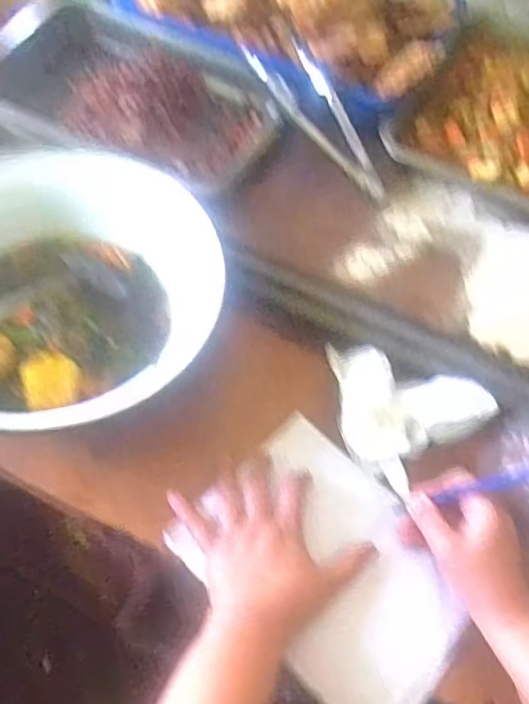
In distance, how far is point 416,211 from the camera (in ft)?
2.212

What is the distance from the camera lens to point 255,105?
73.6 centimetres

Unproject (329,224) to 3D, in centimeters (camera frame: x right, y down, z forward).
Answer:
(6.4, -12.5, 65.9)

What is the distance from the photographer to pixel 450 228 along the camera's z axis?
66.2cm

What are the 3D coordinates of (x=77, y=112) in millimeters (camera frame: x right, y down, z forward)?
(-186, -239, 671)

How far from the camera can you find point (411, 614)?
0.498 metres

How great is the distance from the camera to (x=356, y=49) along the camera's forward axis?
70.6 cm

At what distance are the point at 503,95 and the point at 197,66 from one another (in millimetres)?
330

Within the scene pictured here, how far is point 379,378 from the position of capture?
581mm

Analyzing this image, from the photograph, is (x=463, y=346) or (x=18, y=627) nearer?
(x=463, y=346)

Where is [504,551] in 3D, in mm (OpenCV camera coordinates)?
(173, 143, 472)

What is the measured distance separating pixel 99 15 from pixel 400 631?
70.0 cm

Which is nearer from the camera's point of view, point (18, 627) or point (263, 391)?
point (263, 391)

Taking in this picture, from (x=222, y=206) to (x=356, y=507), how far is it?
30.2 centimetres

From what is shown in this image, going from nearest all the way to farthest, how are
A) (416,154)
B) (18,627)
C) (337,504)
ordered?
(337,504) → (416,154) → (18,627)

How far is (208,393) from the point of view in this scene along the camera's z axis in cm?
58.9

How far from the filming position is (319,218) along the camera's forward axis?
665mm

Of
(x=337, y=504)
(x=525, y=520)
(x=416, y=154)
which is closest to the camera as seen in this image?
(x=525, y=520)

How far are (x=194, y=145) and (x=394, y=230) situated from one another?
8.45 inches

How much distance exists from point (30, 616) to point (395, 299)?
86.0 centimetres

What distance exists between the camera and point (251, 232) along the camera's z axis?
0.632 metres

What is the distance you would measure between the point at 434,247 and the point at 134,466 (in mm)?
351

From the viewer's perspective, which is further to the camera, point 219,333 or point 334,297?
point 334,297
